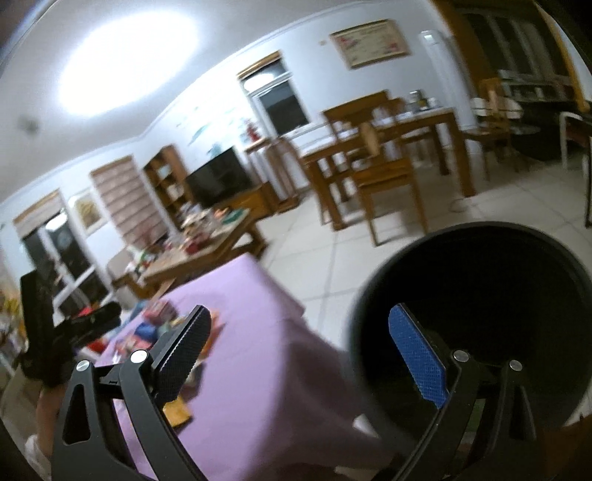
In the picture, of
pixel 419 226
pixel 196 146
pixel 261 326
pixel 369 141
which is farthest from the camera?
pixel 196 146

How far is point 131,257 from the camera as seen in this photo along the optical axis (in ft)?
9.922

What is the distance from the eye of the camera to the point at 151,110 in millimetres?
2982

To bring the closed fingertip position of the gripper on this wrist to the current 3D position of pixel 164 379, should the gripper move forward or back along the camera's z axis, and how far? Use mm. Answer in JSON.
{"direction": "back", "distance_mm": 68}

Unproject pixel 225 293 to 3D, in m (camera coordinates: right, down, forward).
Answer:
(-0.130, 0.083, 0.395)

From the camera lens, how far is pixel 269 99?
3092 mm

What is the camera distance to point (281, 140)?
2.111 meters

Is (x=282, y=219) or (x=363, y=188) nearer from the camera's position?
(x=363, y=188)

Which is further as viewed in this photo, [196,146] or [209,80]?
[196,146]

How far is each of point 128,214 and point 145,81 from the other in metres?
2.316

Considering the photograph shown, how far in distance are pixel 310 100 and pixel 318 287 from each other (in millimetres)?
2897

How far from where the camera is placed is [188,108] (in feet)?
10.590

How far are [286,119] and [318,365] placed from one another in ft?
12.177

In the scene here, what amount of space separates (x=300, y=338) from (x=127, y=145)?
508.5 centimetres

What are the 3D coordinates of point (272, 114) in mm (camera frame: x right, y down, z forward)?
(-408, -2163, 3226)

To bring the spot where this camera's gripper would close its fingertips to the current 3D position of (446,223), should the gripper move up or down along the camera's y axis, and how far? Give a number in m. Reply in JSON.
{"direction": "up", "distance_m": 0.224}

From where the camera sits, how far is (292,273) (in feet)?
6.082

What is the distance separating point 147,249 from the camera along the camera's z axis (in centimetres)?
321.9

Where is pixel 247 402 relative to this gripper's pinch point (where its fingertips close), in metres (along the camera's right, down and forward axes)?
(-0.049, 0.112, 0.050)

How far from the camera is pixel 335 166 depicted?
2.425 metres

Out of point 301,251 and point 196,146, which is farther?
point 196,146

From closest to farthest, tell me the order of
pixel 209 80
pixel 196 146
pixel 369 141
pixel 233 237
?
pixel 369 141, pixel 233 237, pixel 209 80, pixel 196 146

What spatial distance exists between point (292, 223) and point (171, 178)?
8.957ft

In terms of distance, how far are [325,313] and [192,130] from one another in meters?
3.931

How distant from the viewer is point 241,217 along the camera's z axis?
2.263 m

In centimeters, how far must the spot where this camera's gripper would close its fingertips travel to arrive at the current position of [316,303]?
133.0

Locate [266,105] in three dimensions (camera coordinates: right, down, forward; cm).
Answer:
(-49.3, -230.8, 315.6)
